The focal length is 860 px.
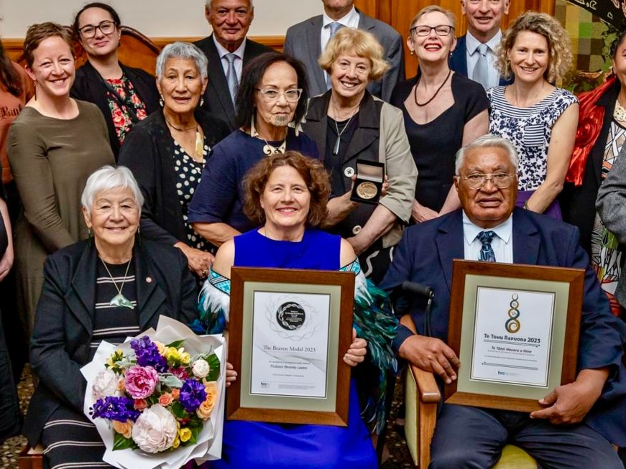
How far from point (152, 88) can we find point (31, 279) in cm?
111

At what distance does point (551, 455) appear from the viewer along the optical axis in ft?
8.87

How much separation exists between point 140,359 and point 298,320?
51 centimetres

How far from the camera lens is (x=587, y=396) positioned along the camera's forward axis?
2721 mm

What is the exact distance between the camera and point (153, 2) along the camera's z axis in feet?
18.9

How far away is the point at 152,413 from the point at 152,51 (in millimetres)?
3615

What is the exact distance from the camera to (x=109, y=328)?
9.23 ft

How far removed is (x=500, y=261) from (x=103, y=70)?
1989mm

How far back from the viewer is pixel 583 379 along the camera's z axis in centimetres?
275

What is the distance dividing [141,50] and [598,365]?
3.79 metres

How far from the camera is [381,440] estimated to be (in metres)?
3.19

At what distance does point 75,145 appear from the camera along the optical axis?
131 inches

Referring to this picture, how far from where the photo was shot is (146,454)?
248 centimetres

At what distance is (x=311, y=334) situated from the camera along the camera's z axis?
2.68 m

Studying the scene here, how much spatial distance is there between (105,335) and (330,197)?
1.06m

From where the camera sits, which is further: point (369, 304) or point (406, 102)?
point (406, 102)

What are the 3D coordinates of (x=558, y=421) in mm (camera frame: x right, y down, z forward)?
(772, 590, 2740)

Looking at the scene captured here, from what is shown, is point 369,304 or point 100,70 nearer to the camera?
point 369,304

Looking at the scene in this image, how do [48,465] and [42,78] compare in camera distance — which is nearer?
[48,465]

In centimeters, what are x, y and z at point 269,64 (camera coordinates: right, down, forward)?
(-16, -63, 321)

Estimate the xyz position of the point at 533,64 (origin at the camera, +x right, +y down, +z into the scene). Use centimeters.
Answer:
(86, -66, 340)
